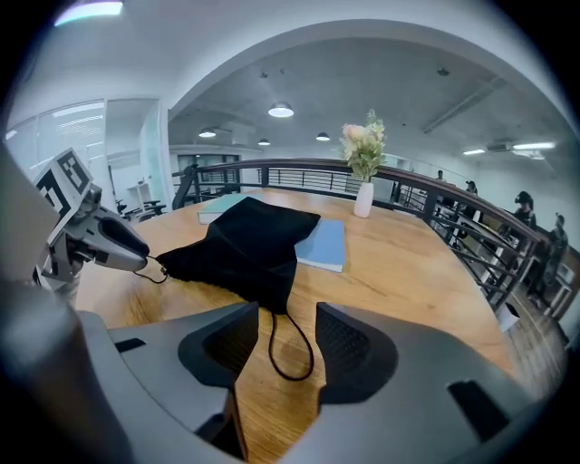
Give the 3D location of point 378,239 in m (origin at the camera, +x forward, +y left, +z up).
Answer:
(0.318, -0.239, -0.010)

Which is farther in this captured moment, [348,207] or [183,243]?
[348,207]

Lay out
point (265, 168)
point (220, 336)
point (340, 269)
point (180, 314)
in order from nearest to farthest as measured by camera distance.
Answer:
point (220, 336) < point (180, 314) < point (340, 269) < point (265, 168)

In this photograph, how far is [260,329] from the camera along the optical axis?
12.6 centimetres

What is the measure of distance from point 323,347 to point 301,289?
95 mm

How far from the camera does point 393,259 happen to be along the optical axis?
241 mm

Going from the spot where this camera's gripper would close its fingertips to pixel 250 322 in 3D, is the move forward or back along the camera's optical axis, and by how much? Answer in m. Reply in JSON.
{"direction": "back", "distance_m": 0.022}

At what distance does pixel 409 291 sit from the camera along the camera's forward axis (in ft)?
0.544

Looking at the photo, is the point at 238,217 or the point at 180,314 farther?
the point at 238,217

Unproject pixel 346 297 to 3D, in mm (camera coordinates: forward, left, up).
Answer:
(166, -80, -83)

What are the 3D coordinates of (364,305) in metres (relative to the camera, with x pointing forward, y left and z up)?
(0.152, -0.101, -0.091)

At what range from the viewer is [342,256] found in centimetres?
22.4

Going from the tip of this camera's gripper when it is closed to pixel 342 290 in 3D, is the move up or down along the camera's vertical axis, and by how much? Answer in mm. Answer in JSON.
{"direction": "down", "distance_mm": 24}

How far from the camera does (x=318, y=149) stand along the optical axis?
502.4 centimetres

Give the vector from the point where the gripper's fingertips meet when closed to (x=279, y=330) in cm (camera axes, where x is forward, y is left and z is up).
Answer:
(2.1, 0.0, -4.6)

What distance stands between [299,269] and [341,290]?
0.070m

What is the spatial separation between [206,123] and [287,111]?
3374mm

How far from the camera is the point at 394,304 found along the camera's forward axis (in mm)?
148

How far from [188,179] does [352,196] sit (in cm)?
182.2

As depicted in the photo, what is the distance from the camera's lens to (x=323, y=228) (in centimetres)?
32.6

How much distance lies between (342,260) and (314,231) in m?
0.114

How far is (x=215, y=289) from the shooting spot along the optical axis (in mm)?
168

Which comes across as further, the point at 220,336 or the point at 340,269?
the point at 340,269

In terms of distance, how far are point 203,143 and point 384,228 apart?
5.955 m

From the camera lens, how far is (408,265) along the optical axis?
0.726 ft

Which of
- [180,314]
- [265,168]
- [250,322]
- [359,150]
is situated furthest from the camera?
[265,168]

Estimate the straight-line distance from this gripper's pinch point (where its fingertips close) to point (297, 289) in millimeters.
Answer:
77
